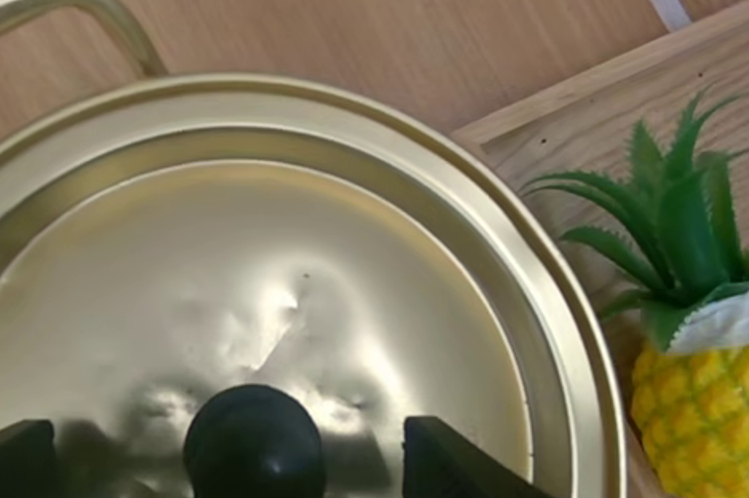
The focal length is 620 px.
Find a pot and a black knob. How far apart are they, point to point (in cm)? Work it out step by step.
Pot: pixel (179, 240), depth ≈ 13.8 cm
Black knob: pixel (254, 449), depth ≈ 11.7 cm
Offset across the image ≈ 4.5 cm
Depth offset = 13.8 − 11.7 = 2.1 cm
Total distance = √(offset across the image² + depth offset²) = √(4.5² + 2.1²) = 5.0 cm
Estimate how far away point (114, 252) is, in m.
0.136
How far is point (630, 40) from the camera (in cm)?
24.7
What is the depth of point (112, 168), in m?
0.137
